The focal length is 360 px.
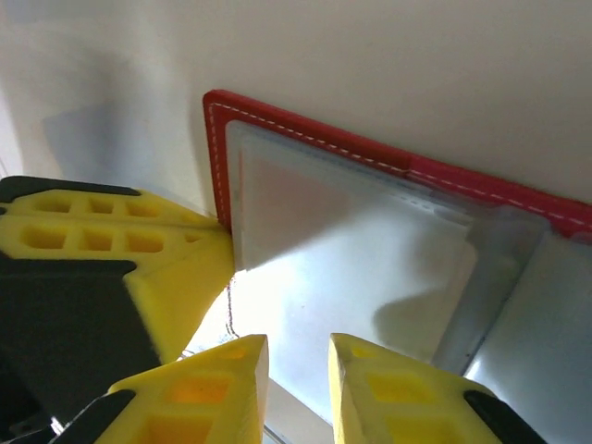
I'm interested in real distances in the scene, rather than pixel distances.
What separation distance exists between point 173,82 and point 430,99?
76 millimetres

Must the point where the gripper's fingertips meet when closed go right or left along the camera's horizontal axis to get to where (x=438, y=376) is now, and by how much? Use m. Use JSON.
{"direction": "right", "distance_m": 0.026}

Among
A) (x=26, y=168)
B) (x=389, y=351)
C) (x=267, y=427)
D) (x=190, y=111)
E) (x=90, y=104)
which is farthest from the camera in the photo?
(x=26, y=168)

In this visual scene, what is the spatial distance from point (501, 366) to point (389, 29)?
71 millimetres

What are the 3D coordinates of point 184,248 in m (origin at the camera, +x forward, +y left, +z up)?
(0.103, 0.031, -0.007)

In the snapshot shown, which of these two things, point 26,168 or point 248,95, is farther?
point 26,168

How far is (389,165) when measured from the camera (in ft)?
0.24

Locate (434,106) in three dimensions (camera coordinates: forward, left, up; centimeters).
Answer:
(6.5, -2.5, 2.1)

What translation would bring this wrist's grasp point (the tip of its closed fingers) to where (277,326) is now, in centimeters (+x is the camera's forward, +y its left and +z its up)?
(2.9, 0.7, -0.2)

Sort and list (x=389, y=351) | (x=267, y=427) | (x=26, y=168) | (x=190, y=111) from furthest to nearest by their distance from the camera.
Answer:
(x=26, y=168), (x=267, y=427), (x=190, y=111), (x=389, y=351)

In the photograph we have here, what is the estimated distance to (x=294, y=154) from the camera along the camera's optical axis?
0.08 metres

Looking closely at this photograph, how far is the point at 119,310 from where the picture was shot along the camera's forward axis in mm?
89

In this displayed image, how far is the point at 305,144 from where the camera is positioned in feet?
0.27

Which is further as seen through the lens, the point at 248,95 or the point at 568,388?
the point at 248,95

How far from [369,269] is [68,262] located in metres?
0.07

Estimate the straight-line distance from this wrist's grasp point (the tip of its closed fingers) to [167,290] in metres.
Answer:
0.04

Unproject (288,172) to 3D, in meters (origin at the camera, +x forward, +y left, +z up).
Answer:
(0.085, 0.001, 0.012)

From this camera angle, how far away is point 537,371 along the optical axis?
0.07 metres

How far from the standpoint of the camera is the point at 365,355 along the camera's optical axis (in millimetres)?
79

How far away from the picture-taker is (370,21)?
0.213ft

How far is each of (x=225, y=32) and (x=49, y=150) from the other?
16.8cm

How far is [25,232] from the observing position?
0.302 feet

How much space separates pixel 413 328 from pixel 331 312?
0.078 ft

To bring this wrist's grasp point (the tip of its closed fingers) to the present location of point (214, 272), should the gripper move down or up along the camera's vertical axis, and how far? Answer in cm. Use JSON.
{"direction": "up", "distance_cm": 1.8}

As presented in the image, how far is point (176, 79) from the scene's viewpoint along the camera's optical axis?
0.346 feet

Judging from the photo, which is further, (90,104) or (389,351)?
(90,104)

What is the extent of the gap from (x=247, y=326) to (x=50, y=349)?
6.5cm
